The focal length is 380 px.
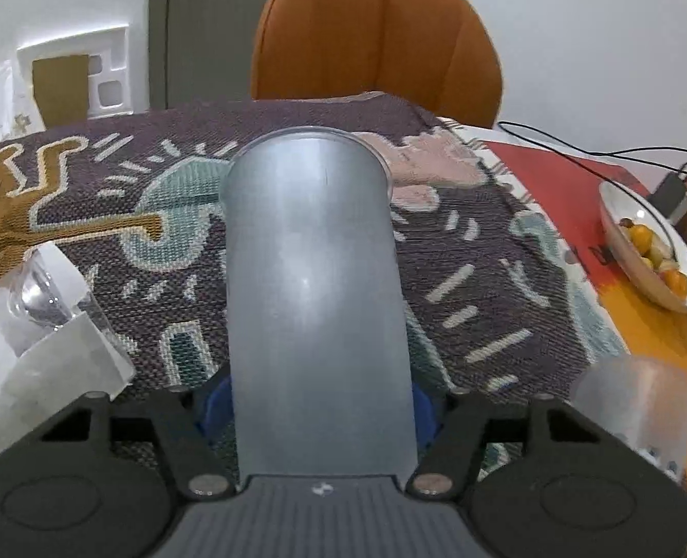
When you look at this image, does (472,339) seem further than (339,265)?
Yes

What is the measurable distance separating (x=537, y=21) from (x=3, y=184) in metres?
1.056

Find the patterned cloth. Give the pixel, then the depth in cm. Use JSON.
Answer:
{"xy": [68, 185], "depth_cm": 21.0}

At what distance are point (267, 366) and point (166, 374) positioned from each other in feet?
0.260

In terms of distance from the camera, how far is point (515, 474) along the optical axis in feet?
0.194

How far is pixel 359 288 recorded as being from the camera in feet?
0.399

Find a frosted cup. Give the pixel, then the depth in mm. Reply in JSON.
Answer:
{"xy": [314, 272], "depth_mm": 121}

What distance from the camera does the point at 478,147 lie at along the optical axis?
0.369 meters

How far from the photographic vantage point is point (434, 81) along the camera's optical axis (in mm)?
616

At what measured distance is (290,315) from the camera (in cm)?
11.5

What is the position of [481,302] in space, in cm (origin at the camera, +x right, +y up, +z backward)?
(8.9, -1.5, -23.5)

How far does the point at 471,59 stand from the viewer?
22.99 inches

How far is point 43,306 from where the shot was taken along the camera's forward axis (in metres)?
0.102

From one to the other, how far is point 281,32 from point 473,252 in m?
0.394

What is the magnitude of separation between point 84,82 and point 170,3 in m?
0.428

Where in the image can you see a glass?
[37, 298]

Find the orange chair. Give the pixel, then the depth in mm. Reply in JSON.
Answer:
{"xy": [376, 36], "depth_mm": 545}

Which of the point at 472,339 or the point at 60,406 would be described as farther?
the point at 472,339

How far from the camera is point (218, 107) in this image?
318 millimetres

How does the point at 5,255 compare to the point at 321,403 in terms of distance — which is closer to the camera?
the point at 321,403

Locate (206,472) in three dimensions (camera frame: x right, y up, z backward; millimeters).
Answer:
(-25, -36, -61)
